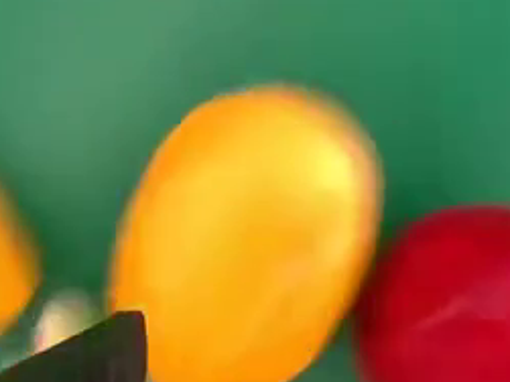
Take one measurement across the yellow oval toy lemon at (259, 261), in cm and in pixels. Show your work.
True size ~ 5.5 cm
Endpoints: (133, 201), (348, 303)
Size in the image = sqrt((348 - 133)**2 + (303 - 201)**2) = 238 px
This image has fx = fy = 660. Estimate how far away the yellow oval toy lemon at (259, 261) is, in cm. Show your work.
Distance from the camera = focal length * true size / size in the image = 660 * 5.5 / 238 = 15.3 cm
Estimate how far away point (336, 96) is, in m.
0.190
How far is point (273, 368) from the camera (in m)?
0.153
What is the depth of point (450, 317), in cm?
16.0
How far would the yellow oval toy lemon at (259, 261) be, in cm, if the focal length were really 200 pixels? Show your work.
Distance from the camera = focal length * true size / size in the image = 200 * 5.5 / 238 = 4.6 cm
